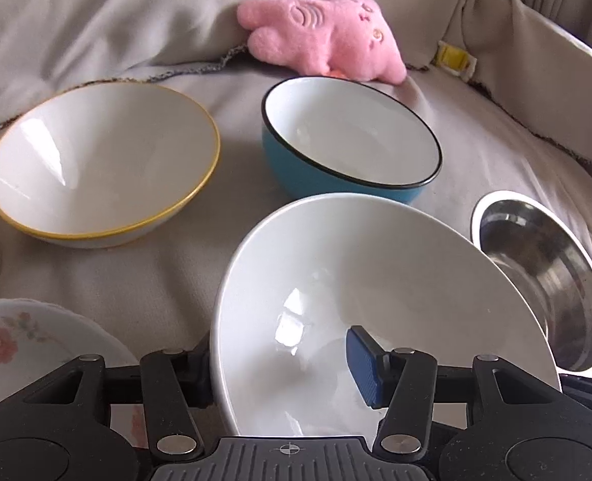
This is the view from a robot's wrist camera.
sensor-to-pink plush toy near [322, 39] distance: 428mm
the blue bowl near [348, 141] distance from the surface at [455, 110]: 303mm
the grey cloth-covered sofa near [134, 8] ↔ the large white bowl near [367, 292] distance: 383mm
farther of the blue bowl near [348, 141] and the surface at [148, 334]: The blue bowl near [348, 141]
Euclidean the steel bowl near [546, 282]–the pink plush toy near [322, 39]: 372mm
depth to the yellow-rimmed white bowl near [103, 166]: 252mm
